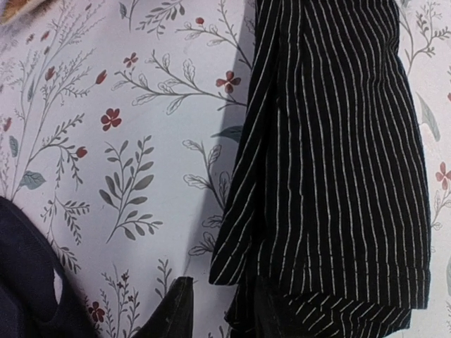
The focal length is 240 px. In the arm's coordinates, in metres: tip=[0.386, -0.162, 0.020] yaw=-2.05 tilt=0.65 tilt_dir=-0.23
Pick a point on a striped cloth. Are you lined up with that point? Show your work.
Striped cloth: at (328, 217)
Spot straight below the gripper: (230, 276)
Error right in the image ≈ 0.047 m
Error up in the image ≈ 0.029 m
Image right, in the arm's axes = (cos(yaw), sin(yaw)) = (cos(-2.05), sin(-2.05)) = (-0.461, -0.887)
Image up, in the arm's axes = (-sin(yaw), cos(yaw)) = (0.887, -0.461)
Move = error right * image right + error up * image up = 0.047 * (-0.461, -0.887) + 0.029 * (0.887, -0.461) = (0.004, -0.055) m
New position = tip + move = (0.386, -0.162) + (0.004, -0.055) = (0.390, -0.217) m
Length of the move = sqrt(0.004^2 + (-0.055)^2) = 0.055 m
Lined up (within 0.02 m)? 0.055 >= 0.02, so no
